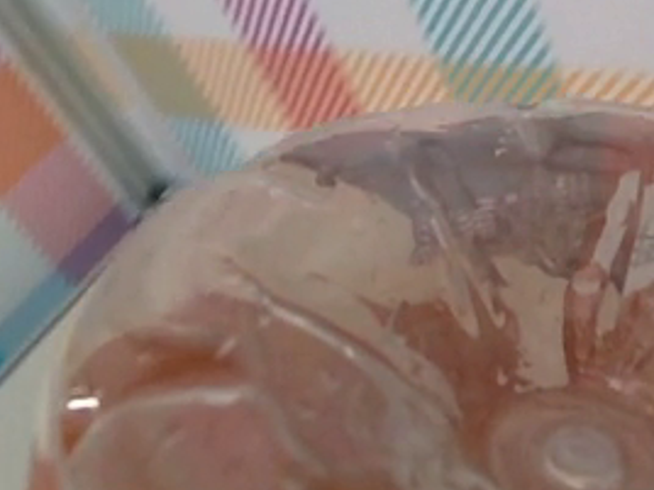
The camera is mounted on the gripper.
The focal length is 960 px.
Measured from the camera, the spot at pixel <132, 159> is ninety-five centimetres away.
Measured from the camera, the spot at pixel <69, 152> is ninety-three centimetres away.
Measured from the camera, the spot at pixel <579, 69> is fifty-one centimetres away.
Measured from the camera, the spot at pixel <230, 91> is seventy-seven centimetres away.
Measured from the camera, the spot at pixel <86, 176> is ninety-four centimetres away.
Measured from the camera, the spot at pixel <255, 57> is seventy-one centimetres away.
